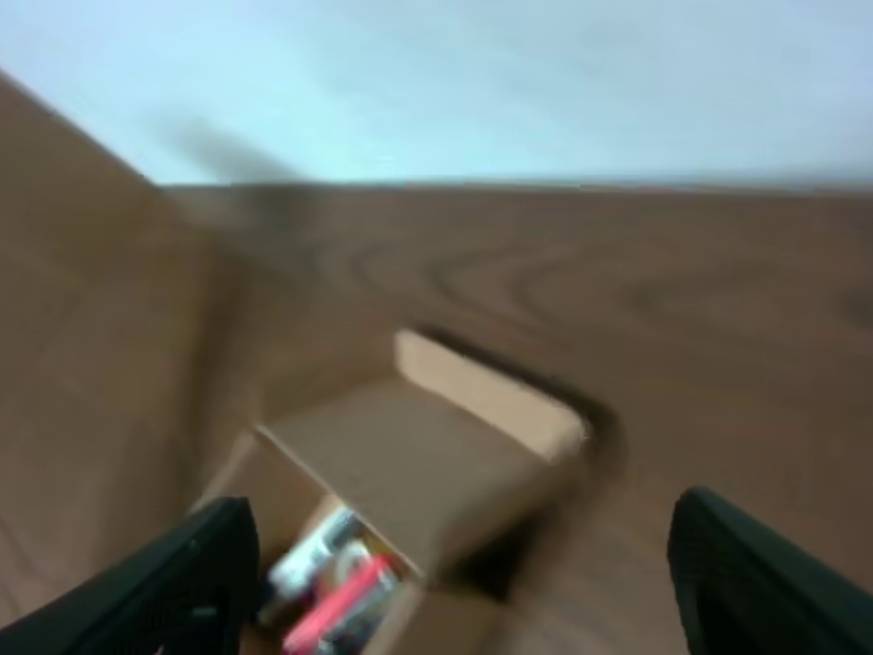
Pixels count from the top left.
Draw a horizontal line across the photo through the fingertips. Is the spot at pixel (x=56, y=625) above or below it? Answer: below
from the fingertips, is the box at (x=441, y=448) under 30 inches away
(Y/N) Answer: Y
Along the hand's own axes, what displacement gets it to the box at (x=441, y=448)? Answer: left: 0.6 inches, then down: 7.4 inches, then forward: 11.1 inches
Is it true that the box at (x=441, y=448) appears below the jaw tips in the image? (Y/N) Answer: N
